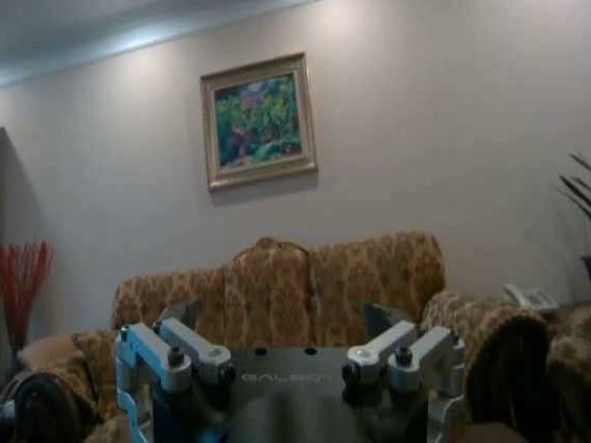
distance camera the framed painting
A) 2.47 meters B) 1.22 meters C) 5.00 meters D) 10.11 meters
A
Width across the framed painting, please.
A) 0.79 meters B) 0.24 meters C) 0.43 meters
A
